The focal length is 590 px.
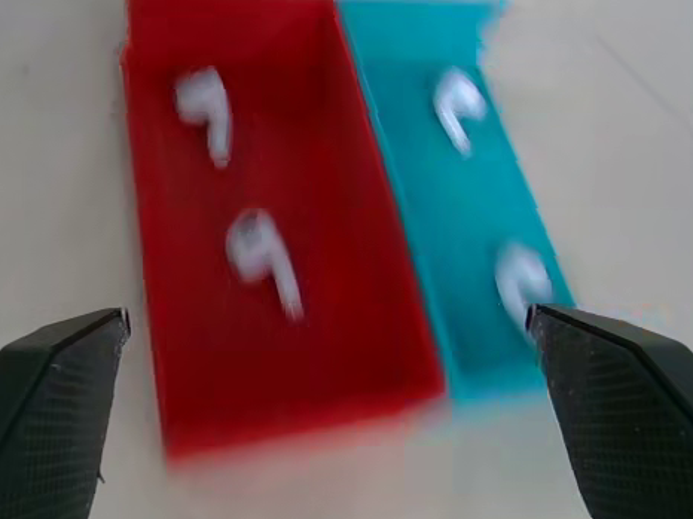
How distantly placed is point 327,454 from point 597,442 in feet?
0.444

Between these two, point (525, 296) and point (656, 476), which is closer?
point (656, 476)

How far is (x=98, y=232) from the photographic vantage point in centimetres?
21.7

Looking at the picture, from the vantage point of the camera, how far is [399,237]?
0.213 meters

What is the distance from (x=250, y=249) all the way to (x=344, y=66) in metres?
0.084

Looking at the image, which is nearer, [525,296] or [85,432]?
[85,432]

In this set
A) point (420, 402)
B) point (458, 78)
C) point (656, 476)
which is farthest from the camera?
point (458, 78)

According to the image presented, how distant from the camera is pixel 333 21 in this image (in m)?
0.243

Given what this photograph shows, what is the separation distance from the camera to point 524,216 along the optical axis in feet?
0.889

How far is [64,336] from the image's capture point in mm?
77

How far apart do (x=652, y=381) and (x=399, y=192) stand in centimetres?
15.4

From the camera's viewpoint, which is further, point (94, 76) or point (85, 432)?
point (94, 76)

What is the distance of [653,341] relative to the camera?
0.078 meters

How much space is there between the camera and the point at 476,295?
23.8cm

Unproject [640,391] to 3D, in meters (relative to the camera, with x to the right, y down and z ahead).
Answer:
(0.036, 0.016, 0.074)

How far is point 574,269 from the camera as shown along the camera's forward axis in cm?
27.5

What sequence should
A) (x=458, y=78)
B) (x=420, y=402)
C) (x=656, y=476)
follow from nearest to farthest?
1. (x=656, y=476)
2. (x=420, y=402)
3. (x=458, y=78)

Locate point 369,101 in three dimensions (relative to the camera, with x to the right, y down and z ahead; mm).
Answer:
(9, -61, 232)

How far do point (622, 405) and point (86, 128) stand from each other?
22.4 centimetres

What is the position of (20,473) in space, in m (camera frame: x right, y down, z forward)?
(-0.036, 0.024, 0.061)

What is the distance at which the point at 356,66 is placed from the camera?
9.31 inches

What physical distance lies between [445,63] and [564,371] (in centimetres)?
23.4

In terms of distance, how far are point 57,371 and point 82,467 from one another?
1.7 centimetres
